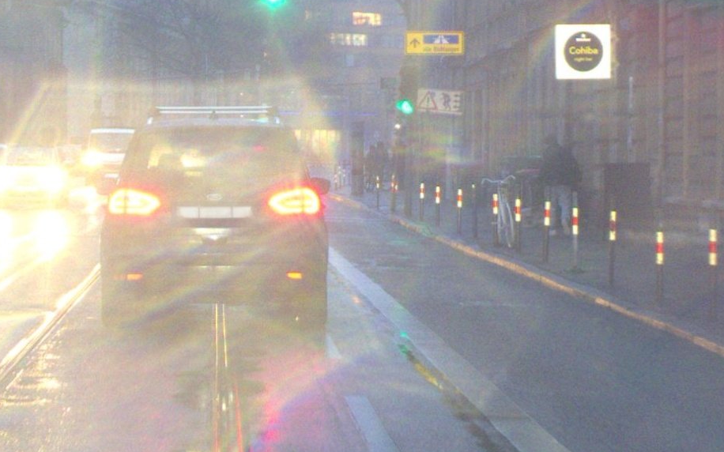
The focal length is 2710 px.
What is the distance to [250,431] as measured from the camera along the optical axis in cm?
2099

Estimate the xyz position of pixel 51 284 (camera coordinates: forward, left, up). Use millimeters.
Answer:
(20835, 2393, -448)

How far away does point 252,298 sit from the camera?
21.0 meters

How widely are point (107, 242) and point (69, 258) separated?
32 centimetres

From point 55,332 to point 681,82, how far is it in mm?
24259

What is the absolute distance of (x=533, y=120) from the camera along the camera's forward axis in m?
61.8

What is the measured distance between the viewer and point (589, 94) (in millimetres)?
53111

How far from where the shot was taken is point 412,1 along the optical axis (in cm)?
6173

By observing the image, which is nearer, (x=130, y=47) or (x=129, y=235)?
(x=129, y=235)

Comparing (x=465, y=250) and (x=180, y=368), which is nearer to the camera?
(x=180, y=368)

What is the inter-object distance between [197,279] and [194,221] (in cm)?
44

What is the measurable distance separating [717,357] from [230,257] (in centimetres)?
378

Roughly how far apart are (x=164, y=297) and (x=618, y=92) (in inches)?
1214

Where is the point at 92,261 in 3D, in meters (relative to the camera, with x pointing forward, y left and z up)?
(20.86, 2.08, -0.27)

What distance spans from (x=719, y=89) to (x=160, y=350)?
774 inches

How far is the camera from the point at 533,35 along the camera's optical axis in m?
61.7

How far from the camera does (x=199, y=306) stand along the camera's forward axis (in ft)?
68.6

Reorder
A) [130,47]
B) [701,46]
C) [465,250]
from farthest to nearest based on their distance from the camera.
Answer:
1. [465,250]
2. [701,46]
3. [130,47]

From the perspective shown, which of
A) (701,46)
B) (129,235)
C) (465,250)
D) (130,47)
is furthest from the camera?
(465,250)

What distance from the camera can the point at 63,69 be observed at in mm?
28204

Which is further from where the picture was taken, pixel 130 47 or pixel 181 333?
pixel 130 47

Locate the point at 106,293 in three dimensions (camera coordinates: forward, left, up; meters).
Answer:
(20.85, 1.97, -0.52)

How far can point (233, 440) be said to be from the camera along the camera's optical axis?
21.0 metres
